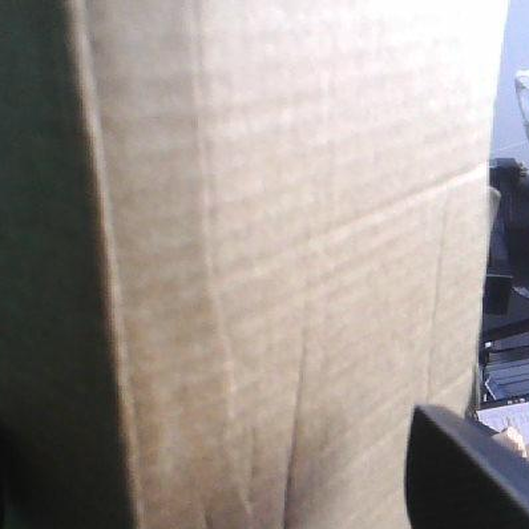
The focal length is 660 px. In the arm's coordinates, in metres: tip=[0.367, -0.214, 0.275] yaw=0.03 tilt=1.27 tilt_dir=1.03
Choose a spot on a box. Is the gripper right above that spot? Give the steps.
Box: pixel (282, 266)
Where the gripper would land: (205, 458)
Offset right in the picture ≈ -0.013 m (measured in the arm's xy plane; from this camera angle, the point appears right of the landing spot)
Offset up in the picture ≈ 0.025 m
Picture right, in the arm's axes = (cos(yaw), sin(yaw)) = (cos(0.03), sin(0.03)) = (1.000, 0.030)
Picture up, in the arm's axes = (-sin(yaw), cos(yaw)) = (-0.030, 1.000)
Move = offset right × picture right + offset up × picture up = -0.013 × (1.000, 0.030) + 0.025 × (-0.030, 1.000) = (-0.014, 0.025) m
New position = tip + move = (0.367, -0.214) + (-0.014, 0.025) = (0.353, -0.189) m
Length of the move = √((-0.014)² + 0.025²) = 0.029 m
Lined up (within 0.02 m)? 0.029 ≥ 0.02, so no
